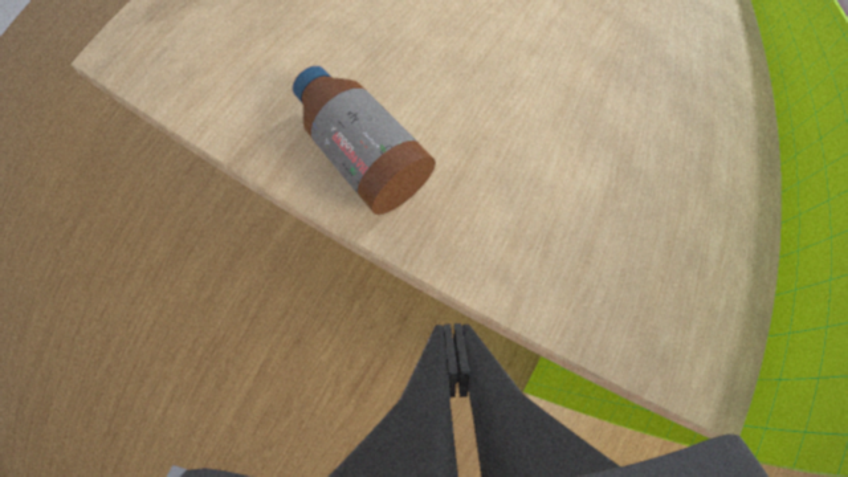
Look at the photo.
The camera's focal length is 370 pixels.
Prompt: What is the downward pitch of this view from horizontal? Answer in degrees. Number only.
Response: 73

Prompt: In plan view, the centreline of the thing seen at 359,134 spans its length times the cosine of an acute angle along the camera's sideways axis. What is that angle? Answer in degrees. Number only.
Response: 50

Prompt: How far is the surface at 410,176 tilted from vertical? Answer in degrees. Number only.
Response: 0

